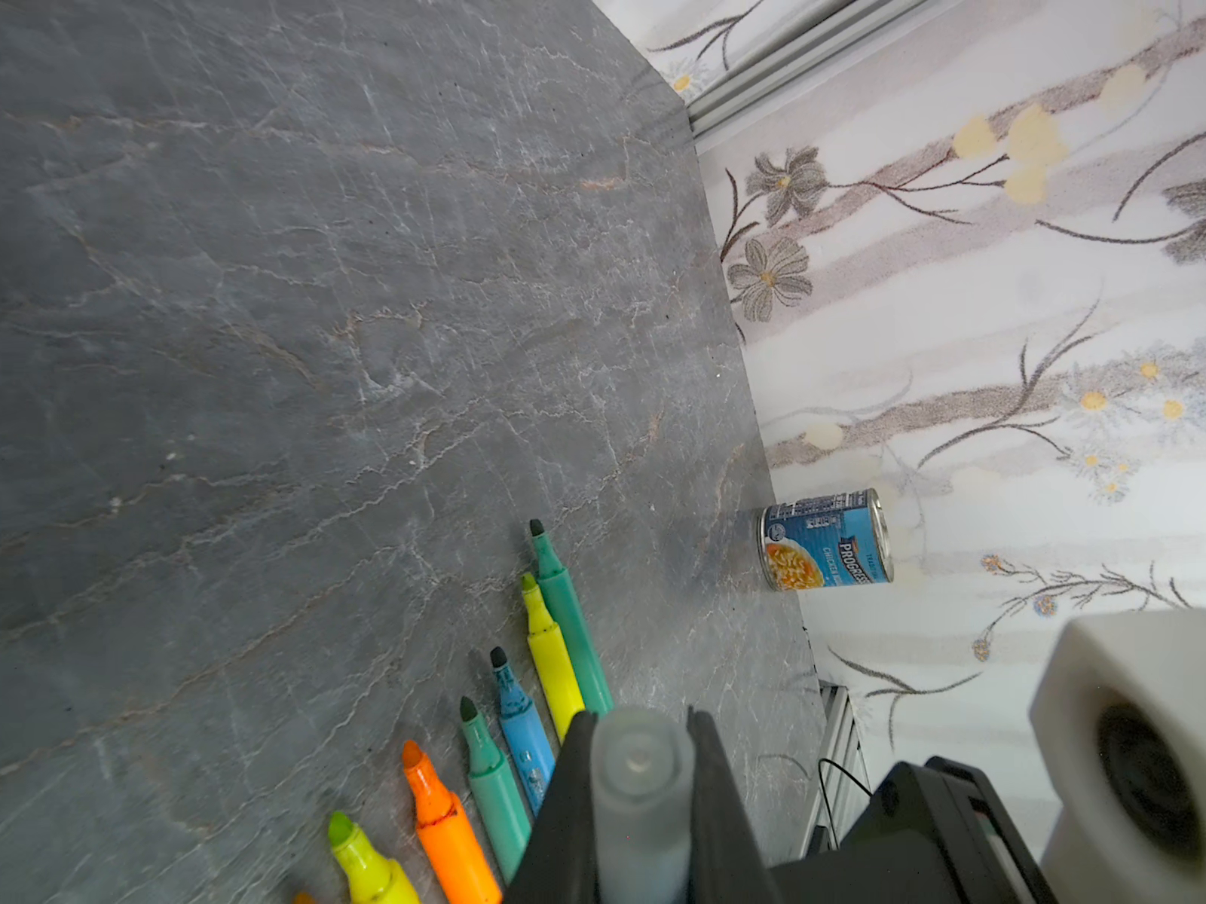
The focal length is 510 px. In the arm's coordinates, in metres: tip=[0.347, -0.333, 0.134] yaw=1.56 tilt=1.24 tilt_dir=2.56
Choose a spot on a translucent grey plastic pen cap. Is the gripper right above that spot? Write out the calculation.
Translucent grey plastic pen cap: pixel (641, 761)
Going straight down, the gripper lands at: (641, 738)
Gap right in the image ≈ -0.020 m
Gap up in the image ≈ -0.001 m
Image right, in the arm's axes = (cos(yaw), sin(yaw)) = (cos(1.56), sin(1.56)) = (0.011, 1.000)
Image up, in the arm's axes = (-sin(yaw), cos(yaw)) = (-1.000, 0.011)
Move = gap right × image right + gap up × image up = -0.020 × (0.011, 1.000) + (-0.001) × (-1.000, 0.011) = (0.001, -0.020) m
New position = tip + move = (0.347, -0.333) + (0.001, -0.020) = (0.348, -0.353) m
Distance to move = √(0.001² + (-0.020)²) = 0.02002 m
Lined up (within 0.02 m)? 0.02002 ≥ 0.02, so no
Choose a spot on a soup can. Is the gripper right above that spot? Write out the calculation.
Soup can: pixel (821, 538)
Going straight down, the gripper lands at: (641, 738)
Gap right in the image ≈ 0.389 m
Gap up in the image ≈ 0.140 m
Image right, in the arm's axes = (cos(yaw), sin(yaw)) = (cos(1.56), sin(1.56)) = (0.011, 1.000)
Image up, in the arm's axes = (-sin(yaw), cos(yaw)) = (-1.000, 0.011)
Move = gap right × image right + gap up × image up = 0.389 × (0.011, 1.000) + 0.140 × (-1.000, 0.011) = (-0.136, 0.391) m
New position = tip + move = (0.347, -0.333) + (-0.136, 0.391) = (0.211, 0.058) m
Distance to move = √((-0.136)² + 0.391²) = 0.414 m
Lined up (within 0.02 m)? 0.414 ≥ 0.02, so no
